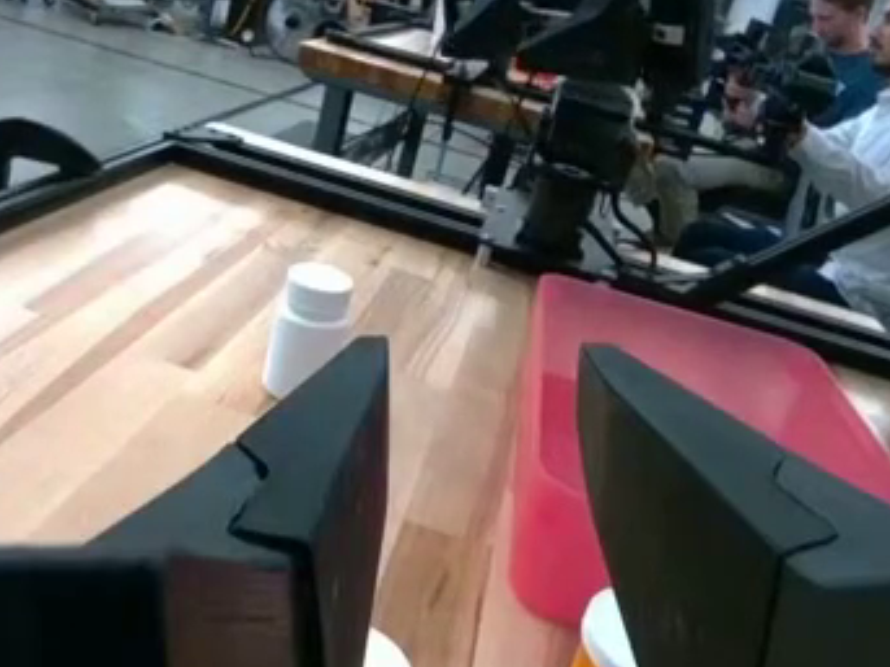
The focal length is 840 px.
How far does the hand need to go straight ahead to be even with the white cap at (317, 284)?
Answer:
About 32.1 cm
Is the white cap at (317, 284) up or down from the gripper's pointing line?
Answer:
Down
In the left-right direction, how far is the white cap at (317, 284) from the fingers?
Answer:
Left 6.5 cm
